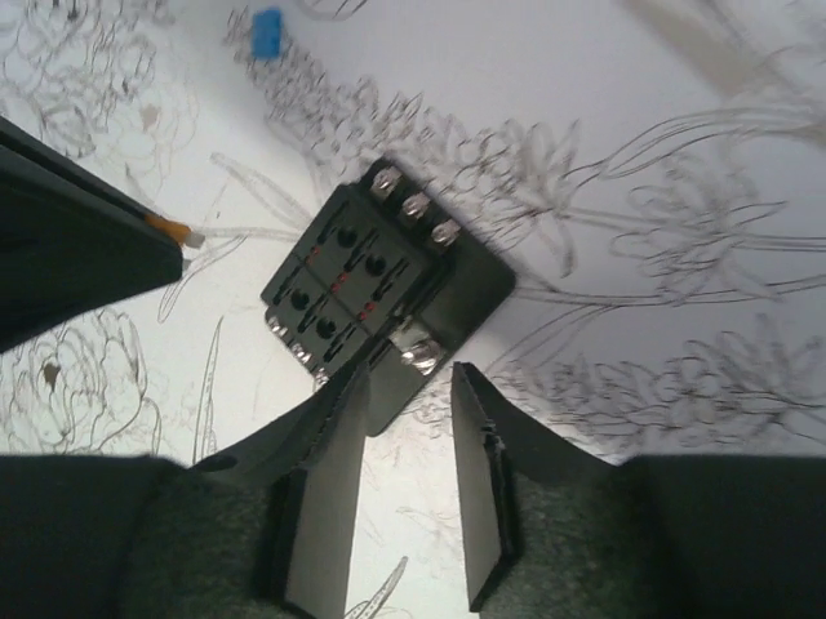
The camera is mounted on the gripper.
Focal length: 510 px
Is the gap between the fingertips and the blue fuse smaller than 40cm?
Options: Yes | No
Yes
